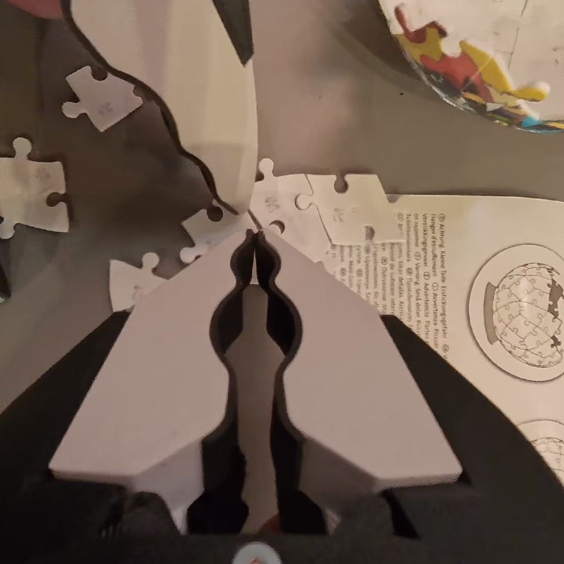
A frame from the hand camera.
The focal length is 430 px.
By what amount is pixel column 353, row 246 deeper than pixel column 202, row 322?
=> 7.0 centimetres
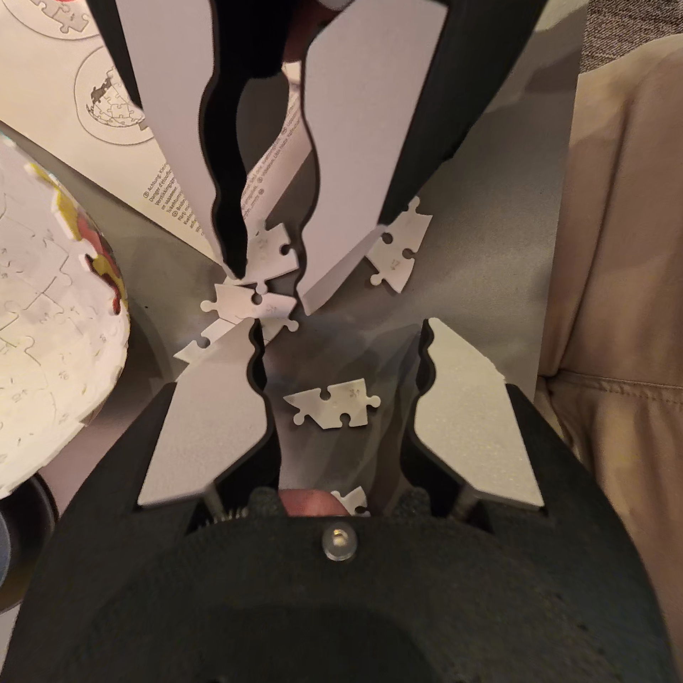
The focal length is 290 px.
By what amount is pixel column 17, row 109 deeper than pixel column 206, row 143?
=> 5.7 centimetres
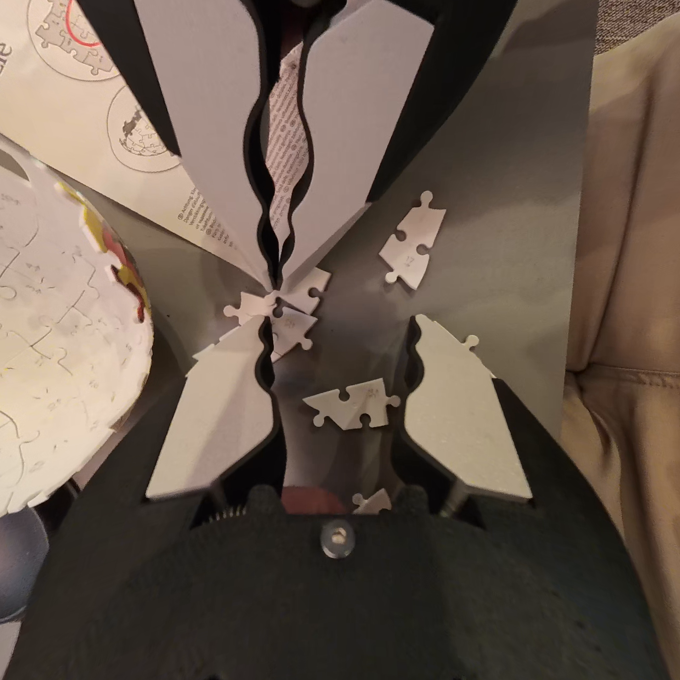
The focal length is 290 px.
By what amount is pixel column 23, row 444 deeper than pixel column 312, row 115?
=> 5.3 centimetres
